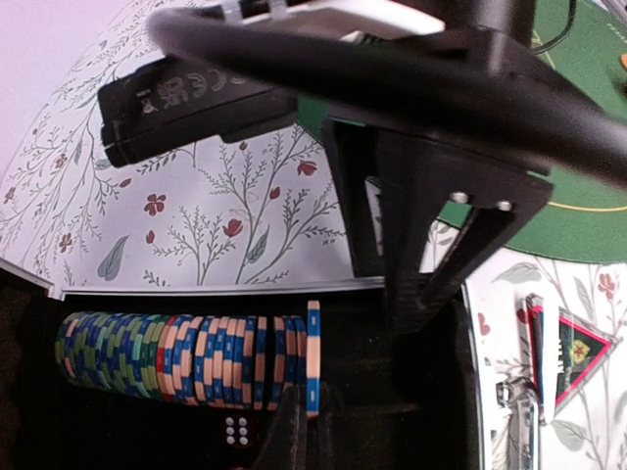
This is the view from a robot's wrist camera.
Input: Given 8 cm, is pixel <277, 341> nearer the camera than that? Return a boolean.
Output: false
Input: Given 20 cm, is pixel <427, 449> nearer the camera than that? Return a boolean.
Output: true
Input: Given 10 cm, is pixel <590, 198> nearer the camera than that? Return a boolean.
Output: false
